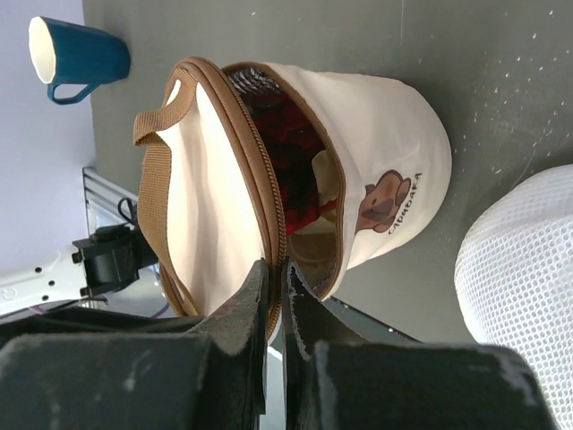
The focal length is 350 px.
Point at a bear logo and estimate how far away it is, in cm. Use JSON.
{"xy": [385, 197], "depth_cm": 21.3}
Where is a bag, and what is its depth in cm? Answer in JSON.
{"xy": [371, 174], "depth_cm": 19.4}
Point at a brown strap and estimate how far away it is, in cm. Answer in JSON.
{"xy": [156, 169], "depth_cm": 20.9}
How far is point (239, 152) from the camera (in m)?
0.137
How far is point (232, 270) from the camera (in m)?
0.184
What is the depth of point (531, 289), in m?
0.208
